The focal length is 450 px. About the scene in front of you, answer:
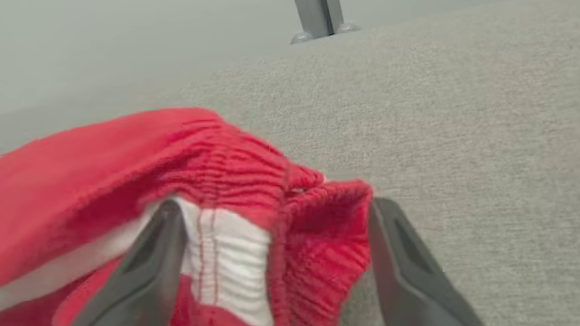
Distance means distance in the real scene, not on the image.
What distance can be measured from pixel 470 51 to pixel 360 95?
72mm

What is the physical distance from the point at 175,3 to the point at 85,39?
197 millimetres

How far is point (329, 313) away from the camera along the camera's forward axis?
135 mm

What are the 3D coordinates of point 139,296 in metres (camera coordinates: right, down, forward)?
(-0.026, 0.023, 0.075)

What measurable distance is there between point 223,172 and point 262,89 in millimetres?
196

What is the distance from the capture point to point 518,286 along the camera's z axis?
145mm

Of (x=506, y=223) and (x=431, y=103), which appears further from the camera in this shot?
(x=431, y=103)

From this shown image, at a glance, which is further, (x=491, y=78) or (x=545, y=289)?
(x=491, y=78)

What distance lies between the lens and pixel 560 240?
0.503 ft

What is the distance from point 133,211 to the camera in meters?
0.12

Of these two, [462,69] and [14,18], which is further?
[14,18]

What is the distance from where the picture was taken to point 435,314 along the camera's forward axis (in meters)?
0.07

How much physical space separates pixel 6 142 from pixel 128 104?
0.12 meters

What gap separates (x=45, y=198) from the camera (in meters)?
0.13

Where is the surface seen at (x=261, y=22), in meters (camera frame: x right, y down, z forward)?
(-0.048, -0.224, 0.714)

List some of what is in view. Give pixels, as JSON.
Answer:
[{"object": "elastic waistband", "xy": [279, 234]}]

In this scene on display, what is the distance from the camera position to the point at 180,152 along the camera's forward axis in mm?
122

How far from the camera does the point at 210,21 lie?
72.6 cm
